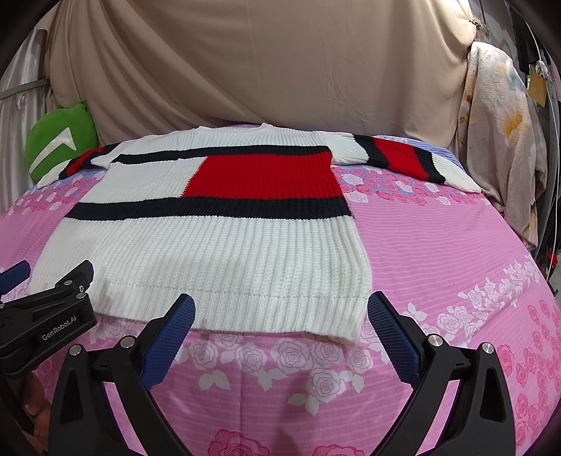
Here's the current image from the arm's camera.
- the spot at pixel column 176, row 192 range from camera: 298 mm.
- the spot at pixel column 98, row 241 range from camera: 208 mm.
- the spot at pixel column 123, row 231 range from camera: 231 mm.
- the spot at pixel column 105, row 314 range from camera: 162 mm.
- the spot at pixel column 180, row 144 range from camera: 442 mm.
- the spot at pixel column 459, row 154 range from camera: 491 mm.
